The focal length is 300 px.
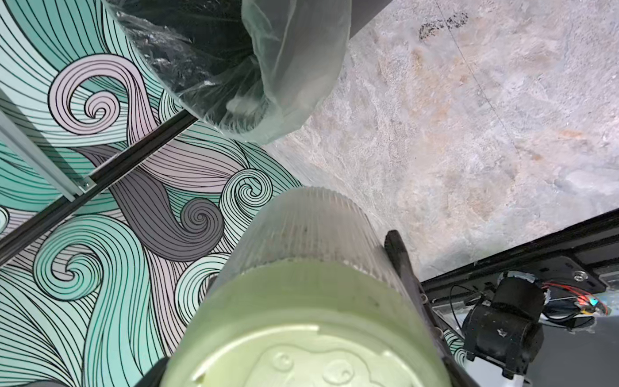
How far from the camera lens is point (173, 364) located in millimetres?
75

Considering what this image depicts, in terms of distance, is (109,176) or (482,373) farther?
(109,176)

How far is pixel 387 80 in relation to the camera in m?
0.423

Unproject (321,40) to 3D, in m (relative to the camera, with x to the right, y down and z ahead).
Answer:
(0.006, -0.074, 0.158)

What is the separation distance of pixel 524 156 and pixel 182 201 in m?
0.695

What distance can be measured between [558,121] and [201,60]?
374 mm

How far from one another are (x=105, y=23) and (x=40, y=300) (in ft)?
1.728

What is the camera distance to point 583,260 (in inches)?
15.78

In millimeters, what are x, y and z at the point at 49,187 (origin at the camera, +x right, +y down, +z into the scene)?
(-562, -11, 630)

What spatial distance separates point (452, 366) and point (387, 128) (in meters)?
0.427

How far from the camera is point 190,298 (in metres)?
0.668

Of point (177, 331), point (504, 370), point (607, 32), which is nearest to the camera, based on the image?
point (607, 32)

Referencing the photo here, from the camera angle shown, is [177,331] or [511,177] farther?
[177,331]

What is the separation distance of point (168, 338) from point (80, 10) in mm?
590

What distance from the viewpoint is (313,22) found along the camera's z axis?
149 mm

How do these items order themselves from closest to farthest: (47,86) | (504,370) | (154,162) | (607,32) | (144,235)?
(607,32), (504,370), (47,86), (144,235), (154,162)

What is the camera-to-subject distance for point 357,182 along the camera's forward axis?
1.987ft

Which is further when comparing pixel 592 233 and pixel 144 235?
pixel 144 235

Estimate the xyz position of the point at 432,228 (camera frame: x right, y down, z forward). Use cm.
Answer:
(22.3, 6.1, 54.8)

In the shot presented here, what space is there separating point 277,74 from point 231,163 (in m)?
0.682

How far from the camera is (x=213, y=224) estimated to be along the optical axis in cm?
74.5

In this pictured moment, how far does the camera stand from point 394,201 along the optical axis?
0.569 m

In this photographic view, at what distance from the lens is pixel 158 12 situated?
277 millimetres
